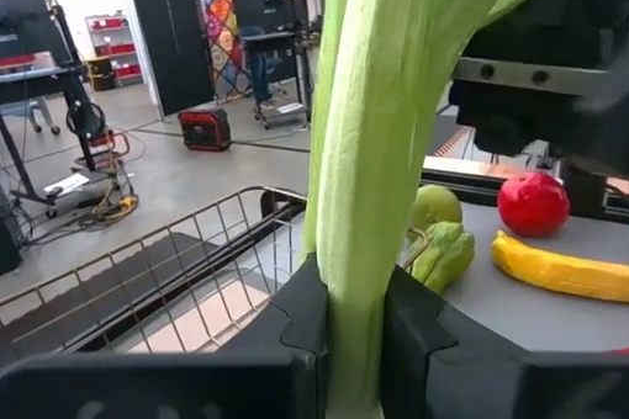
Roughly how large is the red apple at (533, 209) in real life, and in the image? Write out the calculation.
Physical size ≈ 8.0 cm
Edge pixels: (533, 173), (533, 237)
Size in pixels = 237 − 173 = 64 px
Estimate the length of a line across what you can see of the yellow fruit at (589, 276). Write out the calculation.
Physical size ≈ 3.5 cm
Edge pixels: (585, 295), (593, 261)
Size in pixels = √((593 − 585)² + (295 − 261)²) = 35 px
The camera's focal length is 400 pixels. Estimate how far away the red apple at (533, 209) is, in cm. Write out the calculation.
Depth = focal length × physical size / size in pixels = 400 × 8.0 / 64 = 50.0 cm
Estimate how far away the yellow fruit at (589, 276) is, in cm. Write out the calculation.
Depth = focal length × physical size / size in pixels = 400 × 3.5 / 35 = 40.0 cm
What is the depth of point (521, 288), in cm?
41.9
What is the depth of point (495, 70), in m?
0.173
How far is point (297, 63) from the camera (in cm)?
426.9
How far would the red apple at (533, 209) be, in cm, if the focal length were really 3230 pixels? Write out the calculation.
Depth = focal length × physical size / size in pixels = 3230 × 8.0 / 64 = 403.8 cm
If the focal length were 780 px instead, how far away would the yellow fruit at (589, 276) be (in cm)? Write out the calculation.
Depth = focal length × physical size / size in pixels = 780 × 3.5 / 35 = 78.0 cm
